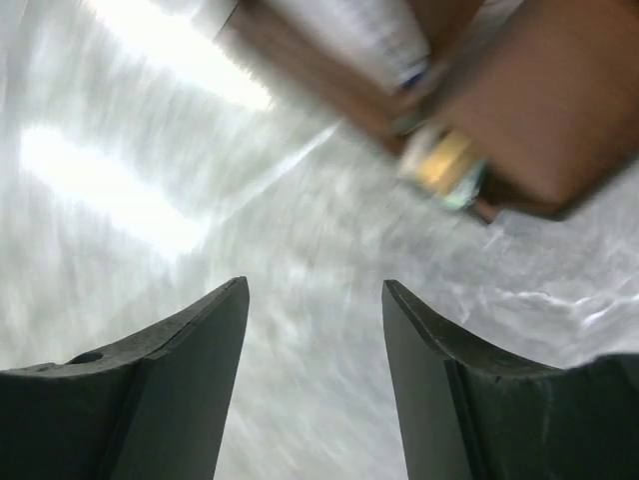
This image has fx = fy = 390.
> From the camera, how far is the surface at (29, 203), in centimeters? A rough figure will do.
Approximately 25 centimeters.
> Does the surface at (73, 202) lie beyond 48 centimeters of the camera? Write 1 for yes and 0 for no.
0
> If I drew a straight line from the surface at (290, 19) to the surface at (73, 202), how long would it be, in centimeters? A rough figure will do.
Roughly 18 centimeters.
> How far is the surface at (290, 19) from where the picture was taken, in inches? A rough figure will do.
Looks like 7 inches.
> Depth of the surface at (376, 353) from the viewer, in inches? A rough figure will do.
It's roughly 11 inches from the lens.
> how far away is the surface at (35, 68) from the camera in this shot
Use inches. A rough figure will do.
Roughly 9 inches.
